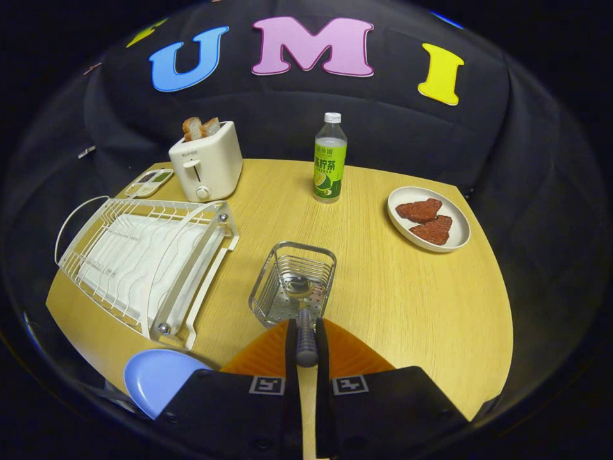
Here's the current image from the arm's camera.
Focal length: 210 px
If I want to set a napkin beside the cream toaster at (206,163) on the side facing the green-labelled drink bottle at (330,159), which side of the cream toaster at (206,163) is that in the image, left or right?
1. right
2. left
1
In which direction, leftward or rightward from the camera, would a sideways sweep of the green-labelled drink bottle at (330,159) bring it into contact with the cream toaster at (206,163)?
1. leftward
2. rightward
1
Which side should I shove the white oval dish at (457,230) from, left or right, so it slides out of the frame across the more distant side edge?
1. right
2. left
1
